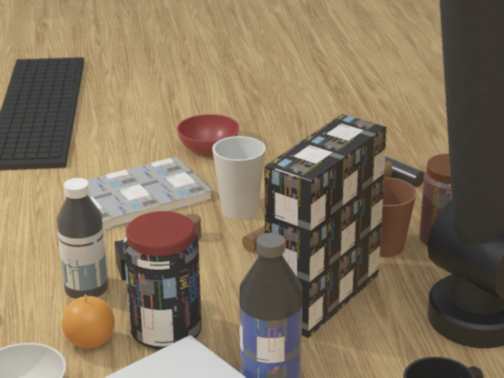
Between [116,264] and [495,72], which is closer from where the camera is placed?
[495,72]

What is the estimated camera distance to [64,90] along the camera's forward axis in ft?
6.53

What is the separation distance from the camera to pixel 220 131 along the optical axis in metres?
1.84

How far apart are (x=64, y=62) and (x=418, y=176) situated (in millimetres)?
772

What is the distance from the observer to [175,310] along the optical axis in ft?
4.33

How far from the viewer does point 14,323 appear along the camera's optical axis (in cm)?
140.3

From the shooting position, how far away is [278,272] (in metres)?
1.19

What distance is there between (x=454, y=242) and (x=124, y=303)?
1.424ft

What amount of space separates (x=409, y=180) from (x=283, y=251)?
554mm

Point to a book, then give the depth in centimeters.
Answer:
(146, 190), 166.7 centimeters

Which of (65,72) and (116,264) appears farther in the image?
(65,72)

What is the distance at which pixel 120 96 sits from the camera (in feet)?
6.58

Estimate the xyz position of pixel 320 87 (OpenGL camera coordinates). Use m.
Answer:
(0.127, 0.188, -2.035)

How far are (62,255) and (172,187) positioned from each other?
0.29 metres

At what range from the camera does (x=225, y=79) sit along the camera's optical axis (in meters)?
2.07

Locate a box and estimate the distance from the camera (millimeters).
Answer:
(329, 213), 1318 millimeters

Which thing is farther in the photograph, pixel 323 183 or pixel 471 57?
pixel 323 183

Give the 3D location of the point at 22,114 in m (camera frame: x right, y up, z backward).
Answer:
(-0.396, 0.128, -1.903)

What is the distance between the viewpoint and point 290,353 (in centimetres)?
123.0
